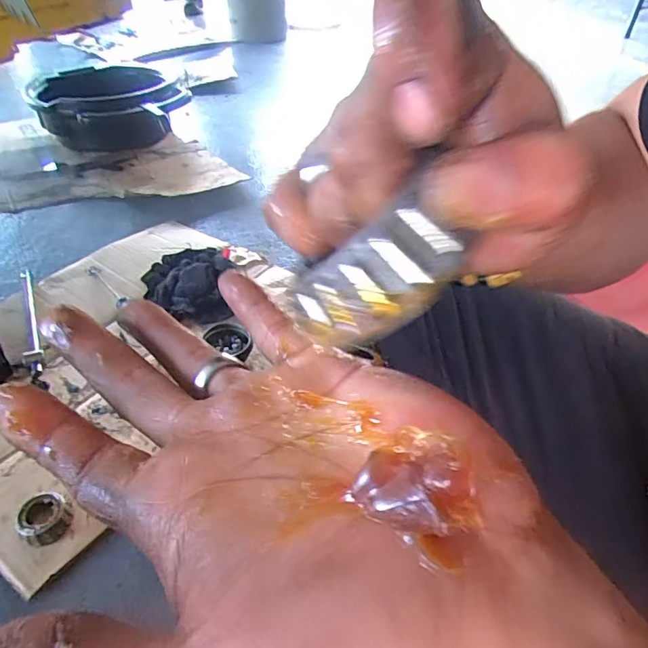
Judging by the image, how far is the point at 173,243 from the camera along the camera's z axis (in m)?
0.93

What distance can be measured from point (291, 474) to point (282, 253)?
2.691ft

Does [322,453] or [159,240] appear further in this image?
[159,240]

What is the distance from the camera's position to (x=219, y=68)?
2012 millimetres

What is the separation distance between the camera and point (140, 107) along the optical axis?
116.8 centimetres

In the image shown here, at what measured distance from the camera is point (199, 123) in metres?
1.47

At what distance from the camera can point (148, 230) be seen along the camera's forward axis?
3.167 ft

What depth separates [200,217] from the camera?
1.03 metres

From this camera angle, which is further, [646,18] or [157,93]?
[646,18]

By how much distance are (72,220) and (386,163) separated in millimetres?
1068

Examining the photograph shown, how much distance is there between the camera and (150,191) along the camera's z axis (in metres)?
1.07

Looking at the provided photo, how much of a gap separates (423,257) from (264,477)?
2.81 inches

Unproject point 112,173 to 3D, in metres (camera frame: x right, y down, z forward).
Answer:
(-0.504, -0.358, 1.163)

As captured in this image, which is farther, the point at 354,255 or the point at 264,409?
the point at 264,409

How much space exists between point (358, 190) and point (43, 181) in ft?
4.02

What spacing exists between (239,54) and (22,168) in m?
1.17

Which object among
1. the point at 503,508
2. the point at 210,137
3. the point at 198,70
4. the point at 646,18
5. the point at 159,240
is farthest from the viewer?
the point at 646,18

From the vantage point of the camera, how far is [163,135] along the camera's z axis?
1.23m

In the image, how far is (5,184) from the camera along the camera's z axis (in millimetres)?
1131

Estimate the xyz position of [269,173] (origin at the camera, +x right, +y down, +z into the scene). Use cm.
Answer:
(-13.6, -37.7, 121.9)

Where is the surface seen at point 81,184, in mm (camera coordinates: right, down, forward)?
(-556, -320, 1115)

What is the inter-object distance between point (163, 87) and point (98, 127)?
0.639 feet

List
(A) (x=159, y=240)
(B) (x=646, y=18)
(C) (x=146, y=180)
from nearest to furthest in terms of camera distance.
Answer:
1. (A) (x=159, y=240)
2. (C) (x=146, y=180)
3. (B) (x=646, y=18)
